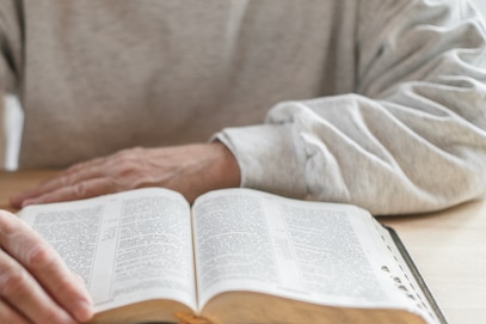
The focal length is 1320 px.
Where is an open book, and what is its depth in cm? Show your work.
Location: (240, 263)
Opposite edges: (18, 213), (426, 288)
Span in the image = √((426 − 18)² + (288 − 213)²) = 415 px
Real span ≈ 25.4 cm
Depth = focal length × real span / span in the image = 1320 × 25.4 / 415 = 80.8 cm
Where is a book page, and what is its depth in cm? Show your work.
Location: (289, 249)
Opposite edges: (194, 227), (408, 304)
Span in the image = √((408 − 194)² + (304 − 227)²) = 227 px
Real span ≈ 14.3 cm
Depth = focal length × real span / span in the image = 1320 × 14.3 / 227 = 83.2 cm
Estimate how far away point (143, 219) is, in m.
0.870
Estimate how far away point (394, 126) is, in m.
0.970
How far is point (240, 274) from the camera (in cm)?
77.4
